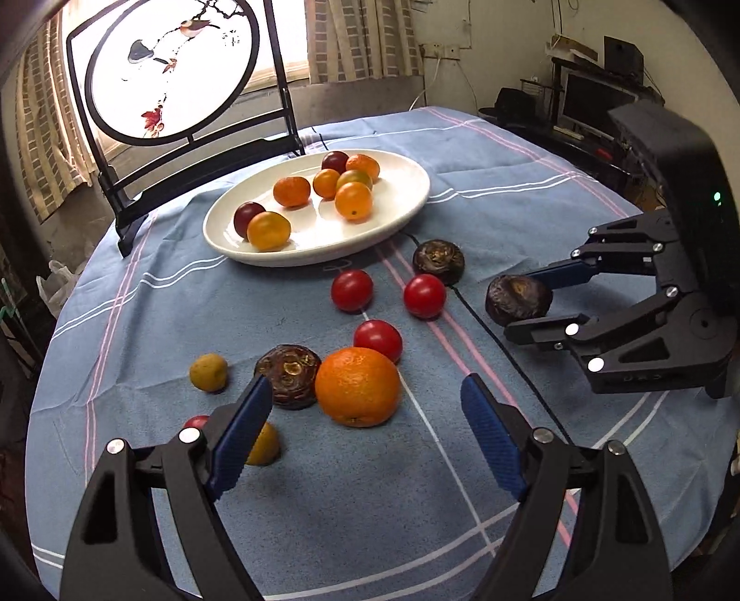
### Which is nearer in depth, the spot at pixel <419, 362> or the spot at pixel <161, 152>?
spot at pixel <419, 362>

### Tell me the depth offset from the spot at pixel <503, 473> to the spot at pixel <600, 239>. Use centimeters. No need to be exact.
8

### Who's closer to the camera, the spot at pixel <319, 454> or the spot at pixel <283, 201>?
spot at pixel <319, 454>

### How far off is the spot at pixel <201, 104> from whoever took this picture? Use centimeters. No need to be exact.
31

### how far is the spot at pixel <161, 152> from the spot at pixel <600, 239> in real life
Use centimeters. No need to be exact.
130

